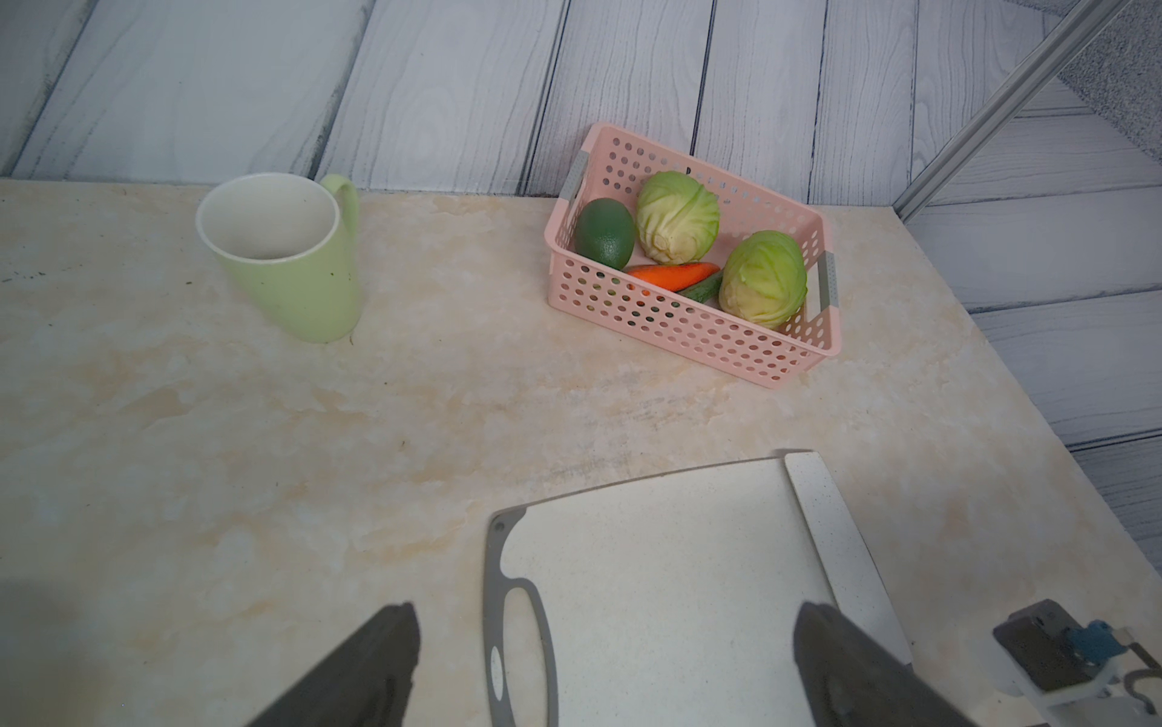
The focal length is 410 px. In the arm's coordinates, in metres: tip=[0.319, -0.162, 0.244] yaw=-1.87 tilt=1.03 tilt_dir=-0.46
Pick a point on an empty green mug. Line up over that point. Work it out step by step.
Empty green mug: pixel (288, 271)
Going straight down, the gripper lands at: (512, 631)
Gap right in the picture ≈ -0.171 m
Gap up in the picture ≈ 0.189 m
Picture right, in the arm's axes = (cos(yaw), sin(yaw)) = (cos(-1.87), sin(-1.87)) = (-0.295, -0.956)
Picture up, in the arm's axes = (-sin(yaw), cos(yaw)) = (0.956, -0.295)
Move = gap right × picture right + gap up × picture up = -0.171 × (-0.295, -0.956) + 0.189 × (0.956, -0.295) = (0.231, 0.108) m
Target = tip + move = (0.319, -0.162) + (0.231, 0.108) = (0.550, -0.054) m
Distance to move = √(0.231² + 0.108²) = 0.255 m
Lined up to begin with (within 0.02 m)? 0.255 ≥ 0.02, so no
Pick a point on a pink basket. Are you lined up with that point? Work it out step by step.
Pink basket: pixel (691, 352)
Going straight down, the gripper lands at: (512, 631)
Gap right in the picture ≈ 0.157 m
Gap up in the picture ≈ 0.230 m
Picture right, in the arm's axes = (cos(yaw), sin(yaw)) = (cos(-1.87), sin(-1.87)) = (-0.295, -0.956)
Picture up, in the arm's axes = (-sin(yaw), cos(yaw)) = (0.956, -0.295)
Move = gap right × picture right + gap up × picture up = 0.157 × (-0.295, -0.956) + 0.230 × (0.956, -0.295) = (0.174, -0.218) m
Target = tip + move = (0.319, -0.162) + (0.174, -0.218) = (0.493, -0.380) m
Distance to move = √(0.174² + (-0.218)²) = 0.279 m
Lined up (within 0.02 m)? 0.279 ≥ 0.02, so no
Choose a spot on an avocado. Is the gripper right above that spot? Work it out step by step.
Avocado: pixel (606, 231)
Going straight down, the gripper lands at: (512, 631)
Gap right in the picture ≈ 0.056 m
Gap up in the picture ≈ 0.318 m
Picture right, in the arm's axes = (cos(yaw), sin(yaw)) = (cos(-1.87), sin(-1.87)) = (-0.295, -0.956)
Picture up, in the arm's axes = (-sin(yaw), cos(yaw)) = (0.956, -0.295)
Move = gap right × picture right + gap up × picture up = 0.056 × (-0.295, -0.956) + 0.318 × (0.956, -0.295) = (0.287, -0.147) m
Target = tip + move = (0.319, -0.162) + (0.287, -0.147) = (0.606, -0.309) m
Distance to move = √(0.287² + (-0.147)²) = 0.322 m
Lined up (within 0.02 m)? 0.322 ≥ 0.02, so no
